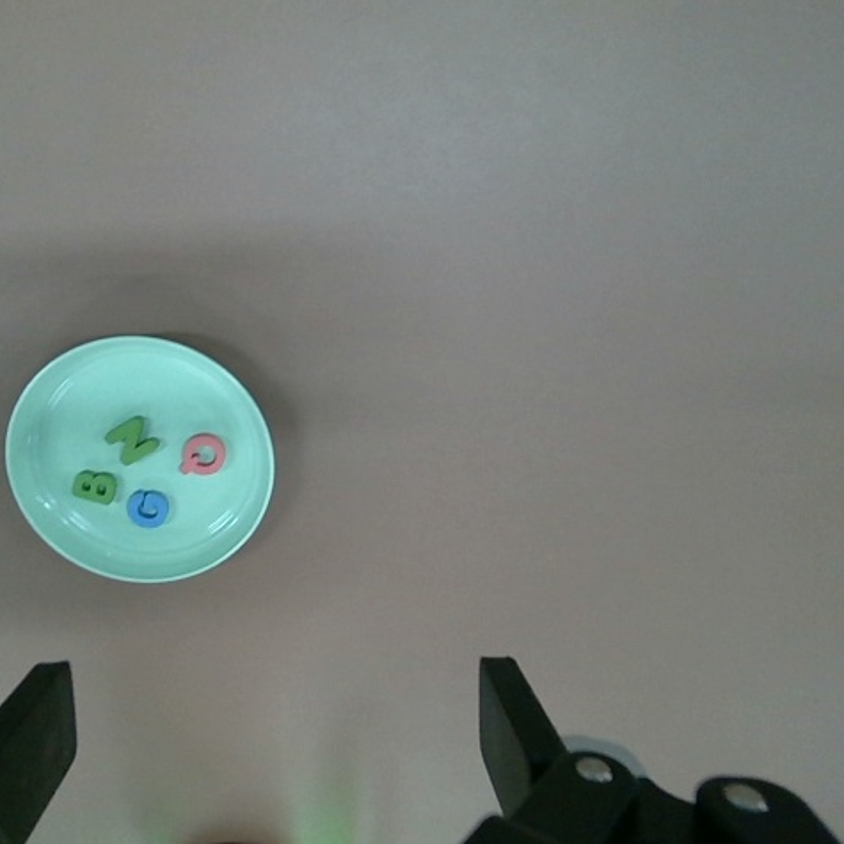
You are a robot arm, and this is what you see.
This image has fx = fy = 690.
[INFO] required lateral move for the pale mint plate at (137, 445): left
